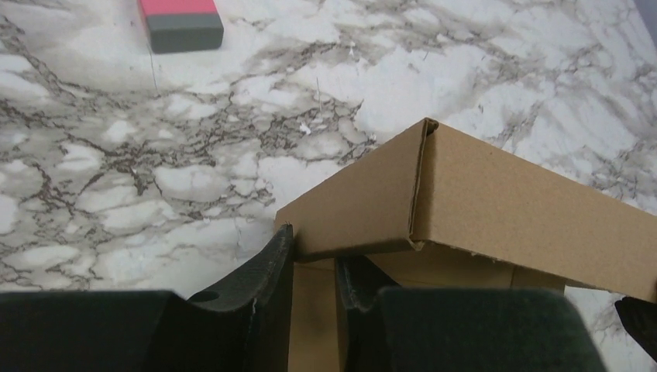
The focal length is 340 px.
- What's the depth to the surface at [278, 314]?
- approx. 0.102 m
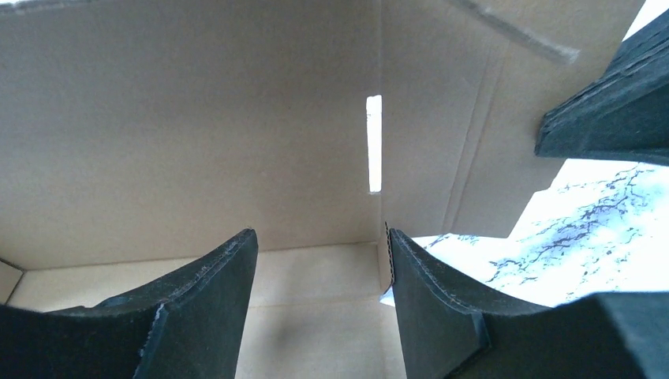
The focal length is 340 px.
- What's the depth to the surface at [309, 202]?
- approx. 0.148 m
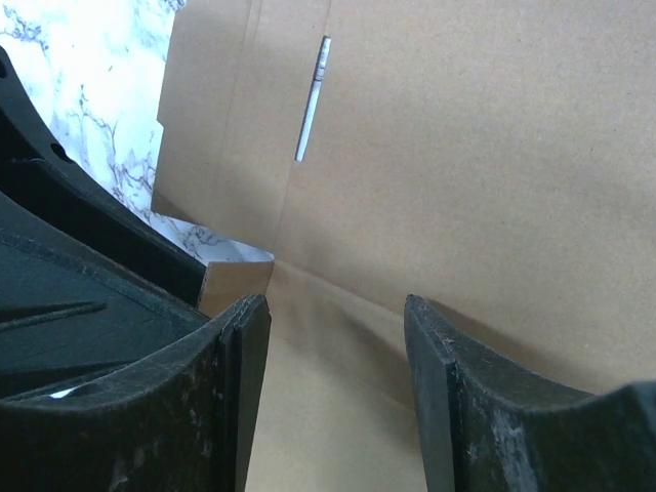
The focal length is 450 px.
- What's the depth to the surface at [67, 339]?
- approx. 0.137 m
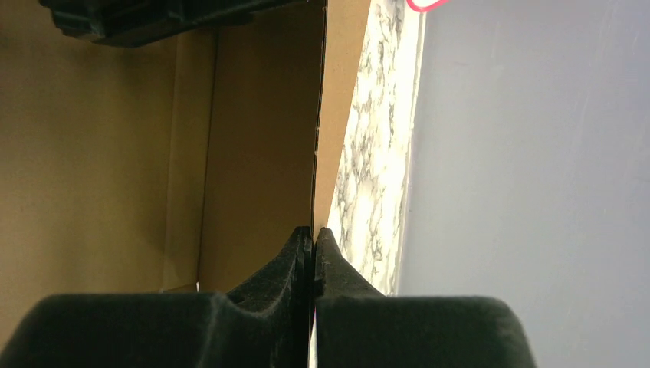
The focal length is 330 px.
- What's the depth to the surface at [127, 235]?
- approx. 0.193 m
